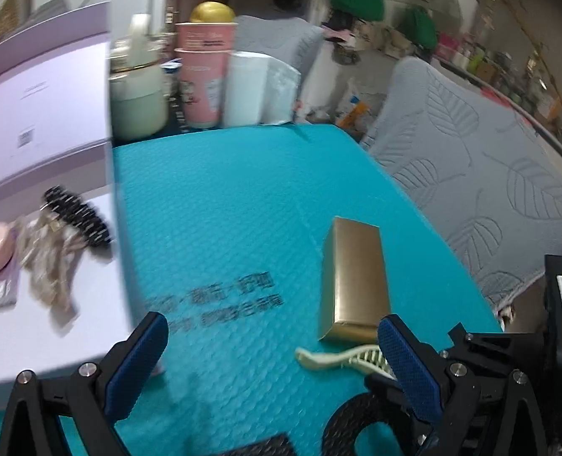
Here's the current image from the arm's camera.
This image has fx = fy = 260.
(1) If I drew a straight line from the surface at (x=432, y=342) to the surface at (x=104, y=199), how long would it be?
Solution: roughly 35.8 cm
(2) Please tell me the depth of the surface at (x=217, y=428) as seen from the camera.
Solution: roughly 12.3 cm
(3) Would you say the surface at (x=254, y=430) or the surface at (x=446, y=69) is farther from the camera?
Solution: the surface at (x=446, y=69)
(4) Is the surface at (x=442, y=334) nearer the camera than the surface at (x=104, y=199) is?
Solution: yes
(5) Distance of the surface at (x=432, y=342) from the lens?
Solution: roughly 18.9 cm
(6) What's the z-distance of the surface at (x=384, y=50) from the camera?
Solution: roughly 168.3 cm
